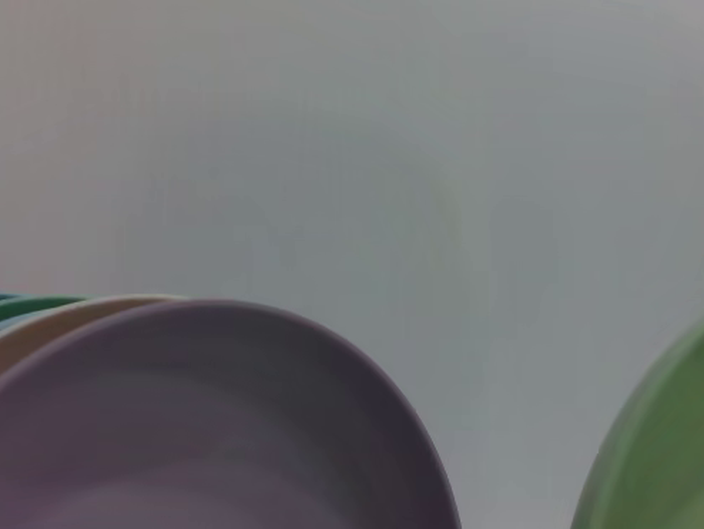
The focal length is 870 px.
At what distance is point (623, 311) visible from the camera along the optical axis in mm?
551

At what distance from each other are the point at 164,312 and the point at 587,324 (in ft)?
1.206

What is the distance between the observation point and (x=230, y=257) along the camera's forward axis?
1.550 ft

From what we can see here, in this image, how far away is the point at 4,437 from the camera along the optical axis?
22.0 cm

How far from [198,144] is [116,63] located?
0.059m

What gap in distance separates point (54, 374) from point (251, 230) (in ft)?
0.855

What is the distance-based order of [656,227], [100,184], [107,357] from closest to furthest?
[107,357] < [100,184] < [656,227]

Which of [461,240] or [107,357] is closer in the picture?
[107,357]

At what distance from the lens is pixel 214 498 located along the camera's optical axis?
0.271m

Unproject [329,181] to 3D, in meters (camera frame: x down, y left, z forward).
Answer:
(-0.047, 0.013, 0.496)

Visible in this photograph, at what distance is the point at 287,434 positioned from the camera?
283mm

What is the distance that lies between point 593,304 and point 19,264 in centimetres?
33.6

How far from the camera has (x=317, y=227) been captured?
492mm

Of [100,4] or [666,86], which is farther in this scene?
[666,86]

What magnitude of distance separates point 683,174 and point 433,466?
1.175 feet

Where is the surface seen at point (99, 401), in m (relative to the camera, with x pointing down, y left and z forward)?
(0.037, 0.069, 0.238)

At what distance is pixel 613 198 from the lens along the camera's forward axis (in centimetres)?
55.7

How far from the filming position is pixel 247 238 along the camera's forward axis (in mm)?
477

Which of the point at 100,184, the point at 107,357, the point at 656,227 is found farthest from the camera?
the point at 656,227

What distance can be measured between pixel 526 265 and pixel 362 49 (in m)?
0.164

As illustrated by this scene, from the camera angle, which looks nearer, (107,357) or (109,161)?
(107,357)

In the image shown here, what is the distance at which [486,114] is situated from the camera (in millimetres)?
533

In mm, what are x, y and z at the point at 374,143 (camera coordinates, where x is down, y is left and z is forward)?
(-71, -13, 507)
